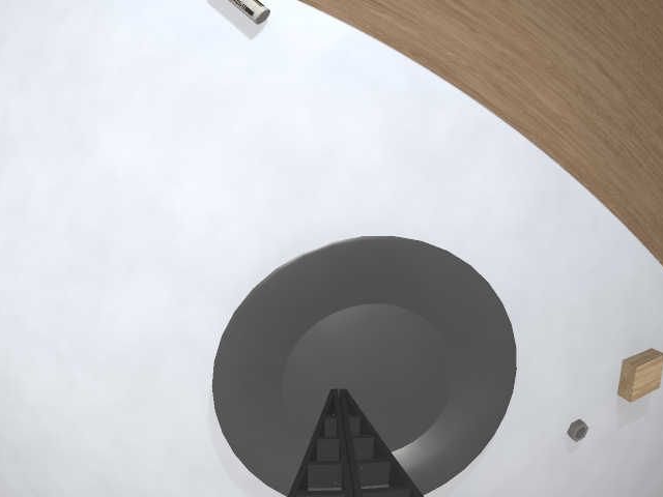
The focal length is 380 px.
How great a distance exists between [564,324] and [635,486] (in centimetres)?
32.8

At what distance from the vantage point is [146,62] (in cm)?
24.0

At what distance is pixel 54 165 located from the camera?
0.792 ft

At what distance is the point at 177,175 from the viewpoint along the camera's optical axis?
251 mm

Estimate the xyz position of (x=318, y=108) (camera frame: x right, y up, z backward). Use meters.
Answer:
(-0.009, 0.097, -0.254)

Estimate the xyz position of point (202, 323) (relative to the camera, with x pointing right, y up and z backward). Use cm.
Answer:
(-9.3, -5.5, -26.3)

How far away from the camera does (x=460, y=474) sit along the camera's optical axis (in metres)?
0.294

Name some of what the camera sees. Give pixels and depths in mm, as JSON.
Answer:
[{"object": "nut", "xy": [577, 430], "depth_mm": 289}, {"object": "plate", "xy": [374, 346], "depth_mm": 270}, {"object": "block", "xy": [640, 374], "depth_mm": 277}]

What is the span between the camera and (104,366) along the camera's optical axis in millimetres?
260

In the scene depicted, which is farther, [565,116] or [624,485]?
[565,116]

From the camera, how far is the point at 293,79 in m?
0.250

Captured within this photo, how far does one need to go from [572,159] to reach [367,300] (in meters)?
0.962

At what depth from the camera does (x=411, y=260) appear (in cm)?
25.3

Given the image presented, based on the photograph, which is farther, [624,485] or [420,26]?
[420,26]

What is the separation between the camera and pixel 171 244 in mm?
256

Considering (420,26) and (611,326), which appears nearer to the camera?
(611,326)

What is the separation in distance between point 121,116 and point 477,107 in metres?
0.266

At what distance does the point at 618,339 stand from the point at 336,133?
1.072 ft
